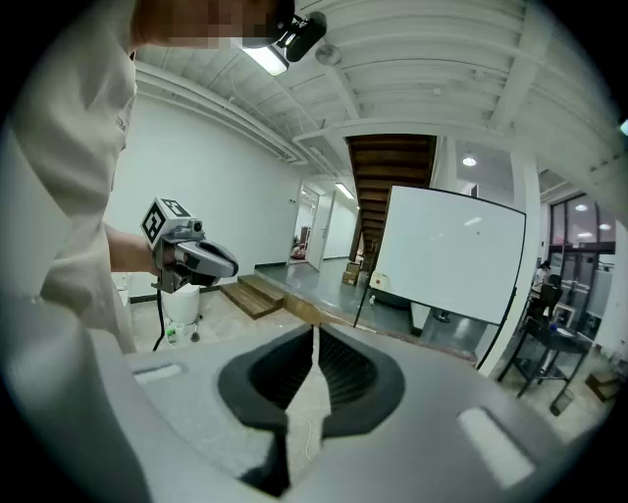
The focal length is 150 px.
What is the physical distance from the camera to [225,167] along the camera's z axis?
181.6cm

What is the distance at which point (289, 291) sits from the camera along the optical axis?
2.12 meters

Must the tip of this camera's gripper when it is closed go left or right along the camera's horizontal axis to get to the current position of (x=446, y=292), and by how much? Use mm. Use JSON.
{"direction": "right", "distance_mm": 991}

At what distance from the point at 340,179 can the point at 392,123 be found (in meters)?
2.26

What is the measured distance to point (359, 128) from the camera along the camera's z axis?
1532 mm

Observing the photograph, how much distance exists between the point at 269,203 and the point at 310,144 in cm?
136.7

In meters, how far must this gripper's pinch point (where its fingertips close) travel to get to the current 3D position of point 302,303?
1.93

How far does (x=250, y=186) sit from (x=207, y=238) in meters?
1.10

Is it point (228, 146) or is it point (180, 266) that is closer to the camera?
point (180, 266)

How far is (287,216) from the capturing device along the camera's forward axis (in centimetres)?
319.1

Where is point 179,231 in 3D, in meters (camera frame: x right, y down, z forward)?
(-0.224, -0.034, 0.192)

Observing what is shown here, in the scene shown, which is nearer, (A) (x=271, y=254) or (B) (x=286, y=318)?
(B) (x=286, y=318)

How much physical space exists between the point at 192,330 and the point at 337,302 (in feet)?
6.00

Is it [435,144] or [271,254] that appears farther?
[271,254]

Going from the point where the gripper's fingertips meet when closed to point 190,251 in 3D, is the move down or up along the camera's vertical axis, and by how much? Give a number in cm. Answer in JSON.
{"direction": "up", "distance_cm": 5.3}

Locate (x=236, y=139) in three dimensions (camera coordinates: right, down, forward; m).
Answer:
(-1.211, -1.735, 1.810)

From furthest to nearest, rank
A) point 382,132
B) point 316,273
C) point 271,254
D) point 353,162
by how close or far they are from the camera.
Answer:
point 316,273, point 271,254, point 353,162, point 382,132

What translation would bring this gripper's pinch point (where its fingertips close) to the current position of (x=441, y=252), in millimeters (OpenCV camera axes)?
(938, -44, 790)

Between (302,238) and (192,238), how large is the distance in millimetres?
4781

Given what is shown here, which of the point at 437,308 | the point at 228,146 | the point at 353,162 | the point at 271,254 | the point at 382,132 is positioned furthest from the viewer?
the point at 271,254

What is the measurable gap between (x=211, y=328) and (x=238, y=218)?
1.67 m

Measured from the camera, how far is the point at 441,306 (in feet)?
2.89

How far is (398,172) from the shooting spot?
80.04 inches

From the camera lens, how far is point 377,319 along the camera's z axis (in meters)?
1.67

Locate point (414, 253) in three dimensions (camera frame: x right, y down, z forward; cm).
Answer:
(75.9, 1.7, 100.2)

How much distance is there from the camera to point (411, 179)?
6.700 feet

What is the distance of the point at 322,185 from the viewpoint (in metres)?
3.98
